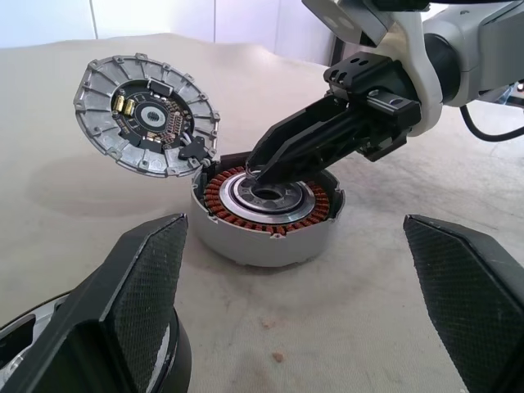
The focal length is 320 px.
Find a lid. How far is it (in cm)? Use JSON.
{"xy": [142, 112], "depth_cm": 17.6}
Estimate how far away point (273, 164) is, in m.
0.179
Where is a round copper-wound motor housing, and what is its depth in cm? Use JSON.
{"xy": [250, 241], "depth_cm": 15.7}
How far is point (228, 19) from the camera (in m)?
0.977
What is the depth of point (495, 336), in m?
0.062
